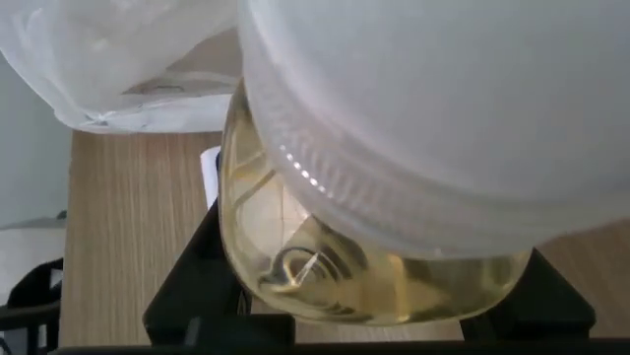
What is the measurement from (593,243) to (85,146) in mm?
467

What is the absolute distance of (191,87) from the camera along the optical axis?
12.77 inches

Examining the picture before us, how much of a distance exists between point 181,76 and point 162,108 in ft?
0.300

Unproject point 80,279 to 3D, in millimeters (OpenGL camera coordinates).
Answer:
(-173, -76, -237)

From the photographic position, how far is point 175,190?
0.901 feet

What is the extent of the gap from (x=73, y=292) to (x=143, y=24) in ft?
0.691

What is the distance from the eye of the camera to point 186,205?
27.0 cm

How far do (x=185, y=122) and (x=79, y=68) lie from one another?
0.298 ft

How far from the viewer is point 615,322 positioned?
0.260 metres

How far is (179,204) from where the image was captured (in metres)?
0.269

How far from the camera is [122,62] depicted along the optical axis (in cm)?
26.6

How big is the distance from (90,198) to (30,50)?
0.115 meters

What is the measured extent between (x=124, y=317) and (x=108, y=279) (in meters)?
0.031

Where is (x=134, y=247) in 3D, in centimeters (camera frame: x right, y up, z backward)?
(-14.0, -5.5, -25.1)

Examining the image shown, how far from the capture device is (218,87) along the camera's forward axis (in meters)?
0.327

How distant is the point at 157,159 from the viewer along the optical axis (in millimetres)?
286

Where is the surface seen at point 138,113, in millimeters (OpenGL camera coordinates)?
(-132, 48, -241)

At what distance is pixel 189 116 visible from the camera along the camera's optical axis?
24.4 cm
